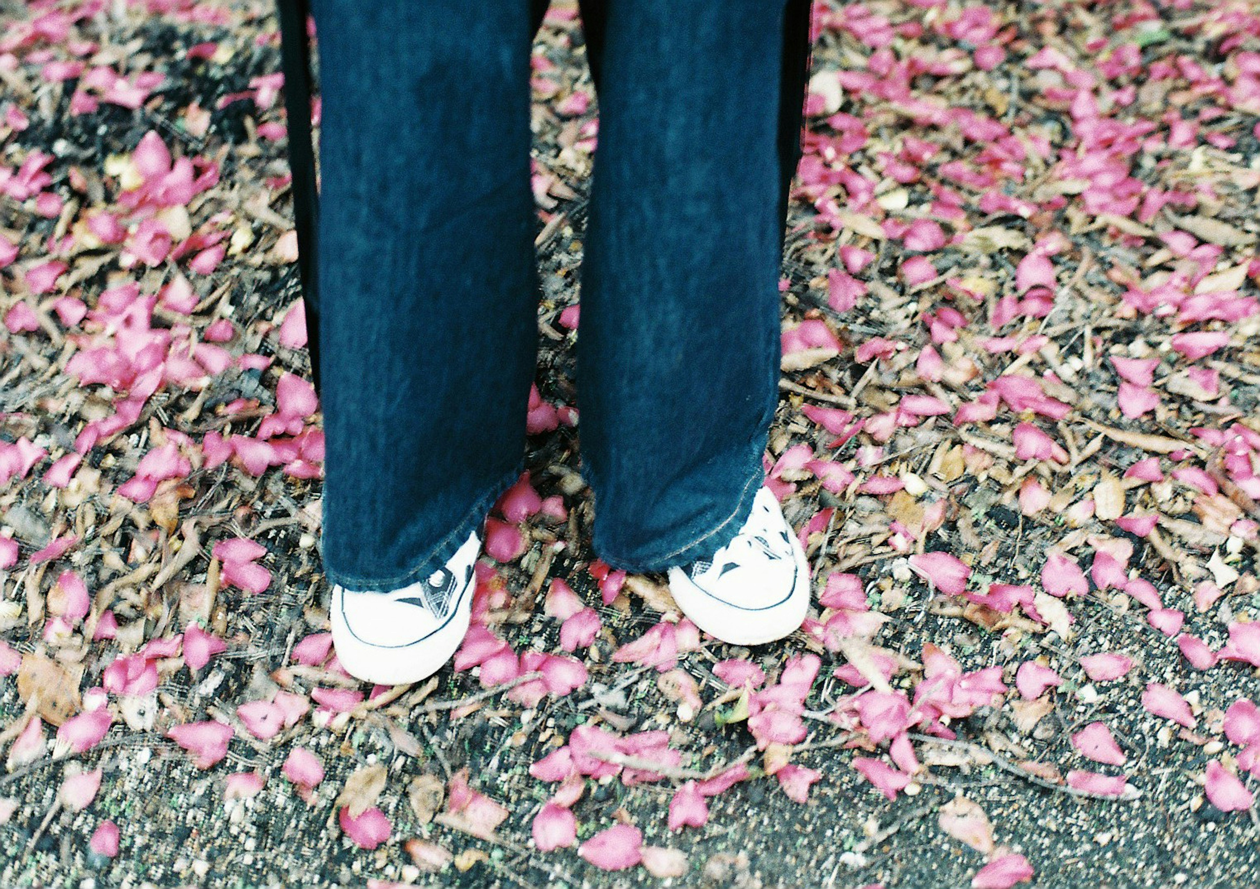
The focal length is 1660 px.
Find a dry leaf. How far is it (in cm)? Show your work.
Location: (1212, 231)
Opposite edges: (1165, 214), (1254, 242)
Apparent span = sqrt((1254 - 1165)^2 + (242 - 214)^2) = 93 px
Real span ≈ 8.1 cm
Distance = focal length * real span / apparent span = 1660 * 8.1 / 93 = 144.6 cm
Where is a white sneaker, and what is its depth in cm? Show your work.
Location: (748, 581)
Opposite edges: (704, 631), (791, 530)
Apparent span = sqrt((791 - 704)^2 + (631 - 530)^2) = 133 px
Real span ≈ 9.3 cm
Distance = focal length * real span / apparent span = 1660 * 9.3 / 133 = 116.1 cm
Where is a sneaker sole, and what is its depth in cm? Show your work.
Location: (741, 617)
Opposite edges: (678, 605), (805, 617)
Apparent span = sqrt((805 - 678)^2 + (617 - 605)^2) = 128 px
Real span ≈ 8.9 cm
Distance = focal length * real span / apparent span = 1660 * 8.9 / 128 = 115.4 cm
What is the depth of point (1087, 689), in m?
1.146
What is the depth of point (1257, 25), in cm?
167.1
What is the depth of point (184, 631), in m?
1.174
